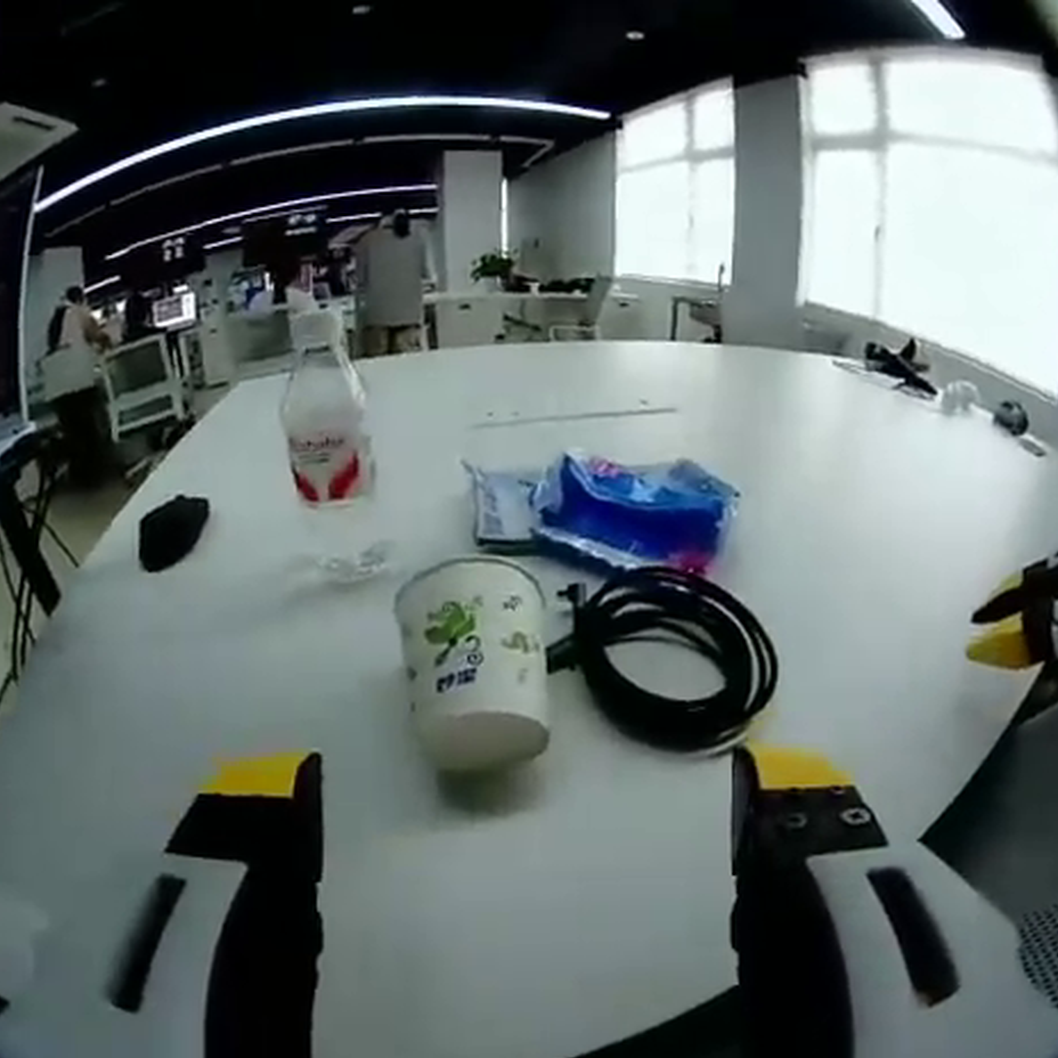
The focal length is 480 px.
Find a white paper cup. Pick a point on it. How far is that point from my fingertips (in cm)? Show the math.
Where the fingertips would meet: at (518, 727), depth ≈ 12.4 cm
White paper cup: at (470, 614), depth ≈ 19.7 cm
Ahead = object depth − fingertip depth = 19.7 − 12.4 = 7.3 cm
Right of the fingertips ≈ -2.1 cm
Down from the fingertips ≈ -2.1 cm
Total distance = √(ahead² + right² + down²) = √(7.3² + (-2.1)² + (-2.1)²) = 7.9 cm
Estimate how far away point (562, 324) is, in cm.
332.5
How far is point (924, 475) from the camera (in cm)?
50.0
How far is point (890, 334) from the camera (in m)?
1.831
